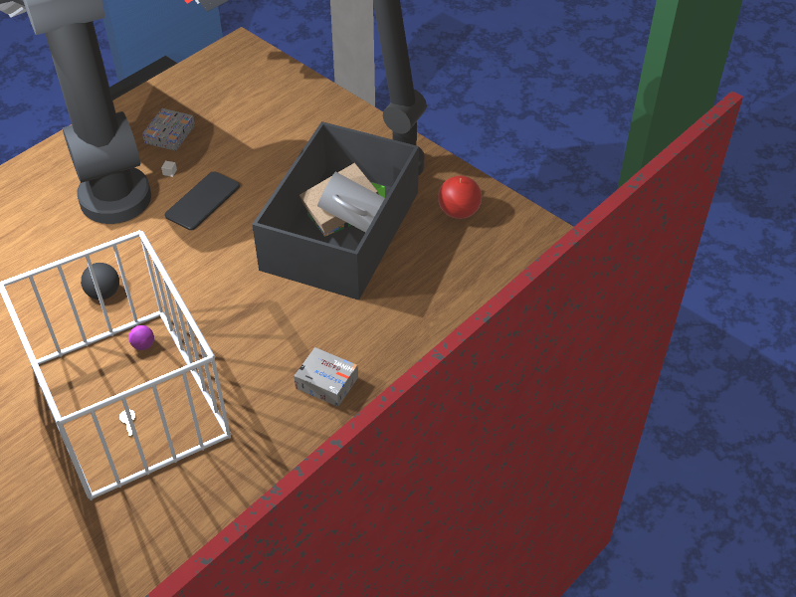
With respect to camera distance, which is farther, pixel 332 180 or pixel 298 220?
pixel 298 220

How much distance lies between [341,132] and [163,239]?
39.4cm

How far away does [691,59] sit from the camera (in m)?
3.07

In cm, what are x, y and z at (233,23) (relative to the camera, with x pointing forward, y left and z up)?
(410.8, 62.5, 104.4)

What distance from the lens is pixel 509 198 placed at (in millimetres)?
2116

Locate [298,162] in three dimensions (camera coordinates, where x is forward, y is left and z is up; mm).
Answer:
(2009, 186, 252)

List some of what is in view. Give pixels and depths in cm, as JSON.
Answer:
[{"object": "box", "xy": [326, 376], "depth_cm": 178.6}, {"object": "mug", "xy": [350, 201], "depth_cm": 192.7}]

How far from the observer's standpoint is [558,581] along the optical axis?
247.1cm

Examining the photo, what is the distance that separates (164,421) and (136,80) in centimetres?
193.6

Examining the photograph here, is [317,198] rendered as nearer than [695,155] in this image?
No

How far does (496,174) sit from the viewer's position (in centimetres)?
355.1

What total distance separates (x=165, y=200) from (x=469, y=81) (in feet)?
6.52

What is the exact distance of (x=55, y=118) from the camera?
374.0cm

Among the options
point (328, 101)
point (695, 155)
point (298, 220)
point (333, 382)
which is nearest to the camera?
point (695, 155)

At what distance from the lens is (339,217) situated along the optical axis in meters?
1.95

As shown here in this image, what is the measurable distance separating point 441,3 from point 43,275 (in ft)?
8.53

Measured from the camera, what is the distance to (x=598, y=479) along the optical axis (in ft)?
7.33

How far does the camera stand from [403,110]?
2.02 meters
